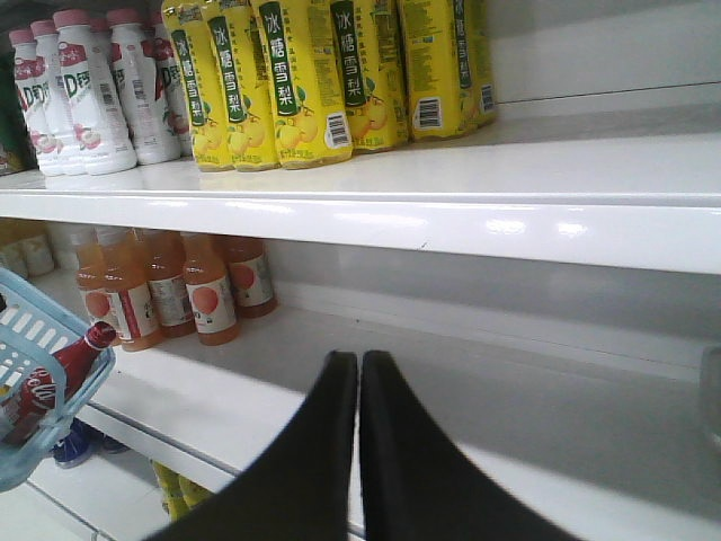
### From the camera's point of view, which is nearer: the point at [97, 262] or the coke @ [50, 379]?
coke @ [50, 379]

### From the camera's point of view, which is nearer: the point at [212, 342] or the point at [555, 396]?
point at [555, 396]

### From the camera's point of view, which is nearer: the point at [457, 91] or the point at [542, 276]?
point at [457, 91]

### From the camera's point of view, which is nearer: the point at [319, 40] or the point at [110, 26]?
point at [319, 40]

